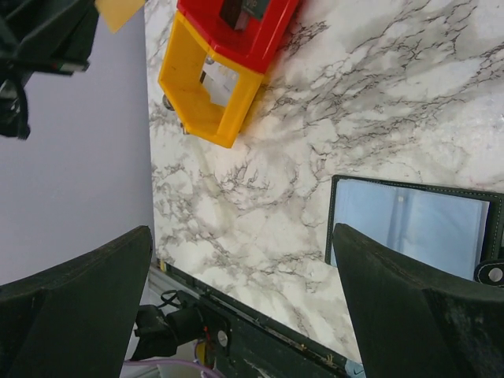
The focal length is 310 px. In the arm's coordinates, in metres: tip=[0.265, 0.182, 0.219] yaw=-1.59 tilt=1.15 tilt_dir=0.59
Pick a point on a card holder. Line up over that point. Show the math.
Card holder: at (492, 251)
Where the gripper would land: (423, 207)
Offset right in the picture ≈ 0.051 m
Offset up in the picture ≈ -0.031 m
Picture right, in the arm's axes = (cos(yaw), sin(yaw)) = (cos(-1.59), sin(-1.59)) = (-0.019, -1.000)
Picture up, in the arm's axes = (-sin(yaw), cos(yaw)) = (1.000, -0.019)
Move = offset right × picture right + offset up × picture up = 0.051 × (-0.019, -1.000) + (-0.031) × (1.000, -0.019) = (-0.032, -0.050) m
Goal = tip + move = (0.265, 0.182) + (-0.032, -0.050) = (0.233, 0.132) m
Distance to move = √((-0.032)² + (-0.050)²) = 0.059 m
Lined up before moving (within 0.02 m)? 0.059 ≥ 0.02, so no
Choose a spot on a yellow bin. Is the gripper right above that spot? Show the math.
Yellow bin: at (210, 121)
Where the gripper would land: (423, 207)
Offset right in the picture ≈ -0.295 m
Offset up in the picture ≈ 0.118 m
Picture right, in the arm's axes = (cos(yaw), sin(yaw)) = (cos(-1.59), sin(-1.59)) = (-0.019, -1.000)
Picture up, in the arm's axes = (-sin(yaw), cos(yaw)) = (1.000, -0.019)
Move = offset right × picture right + offset up × picture up = -0.295 × (-0.019, -1.000) + 0.118 × (1.000, -0.019) = (0.124, 0.293) m
Goal = tip + move = (0.265, 0.182) + (0.124, 0.293) = (0.389, 0.475) m
Distance to move = √(0.124² + 0.293²) = 0.318 m
Lined up (within 0.02 m)? 0.318 ≥ 0.02, so no
